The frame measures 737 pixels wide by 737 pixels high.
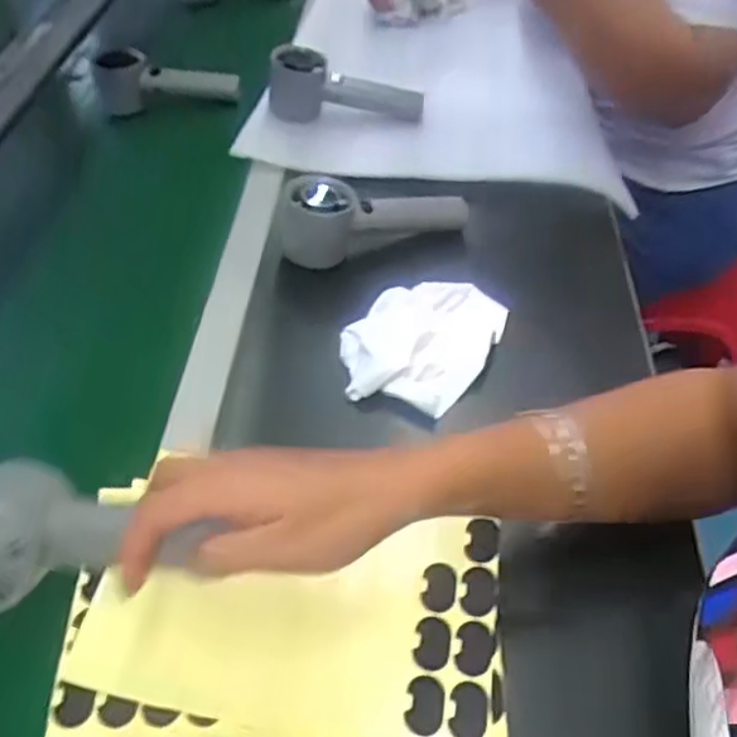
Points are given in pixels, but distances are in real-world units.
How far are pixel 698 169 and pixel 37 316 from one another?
81.8 cm

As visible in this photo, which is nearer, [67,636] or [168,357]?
[67,636]

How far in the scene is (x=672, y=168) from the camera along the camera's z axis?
0.81 m

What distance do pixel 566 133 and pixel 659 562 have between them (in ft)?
1.84

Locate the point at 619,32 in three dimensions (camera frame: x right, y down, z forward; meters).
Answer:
(0.199, -0.268, 0.592)

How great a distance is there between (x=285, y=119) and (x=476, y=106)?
8.46 inches

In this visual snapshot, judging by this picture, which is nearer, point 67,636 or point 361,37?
point 67,636

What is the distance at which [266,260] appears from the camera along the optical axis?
24.47 inches

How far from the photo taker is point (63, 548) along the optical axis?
34.3cm

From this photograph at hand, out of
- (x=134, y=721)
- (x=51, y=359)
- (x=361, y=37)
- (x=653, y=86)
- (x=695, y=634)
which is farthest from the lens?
(x=51, y=359)

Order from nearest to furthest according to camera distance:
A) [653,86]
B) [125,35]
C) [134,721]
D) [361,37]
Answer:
[134,721] < [653,86] < [361,37] < [125,35]

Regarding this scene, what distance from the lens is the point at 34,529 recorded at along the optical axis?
0.34m

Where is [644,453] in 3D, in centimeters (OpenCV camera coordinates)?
(13.8, 4.3, 37.2)

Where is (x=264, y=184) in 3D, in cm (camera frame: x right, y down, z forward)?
(-10.1, -17.7, 71.8)

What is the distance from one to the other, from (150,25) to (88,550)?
0.98m

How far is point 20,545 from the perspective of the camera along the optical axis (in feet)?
1.08

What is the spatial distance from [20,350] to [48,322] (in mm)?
53

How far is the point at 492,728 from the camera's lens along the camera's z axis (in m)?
0.37

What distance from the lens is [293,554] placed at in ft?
1.06

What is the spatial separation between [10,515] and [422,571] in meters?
0.22

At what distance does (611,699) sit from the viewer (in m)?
0.41

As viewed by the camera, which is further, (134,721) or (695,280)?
(695,280)

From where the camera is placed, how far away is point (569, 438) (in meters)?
0.38
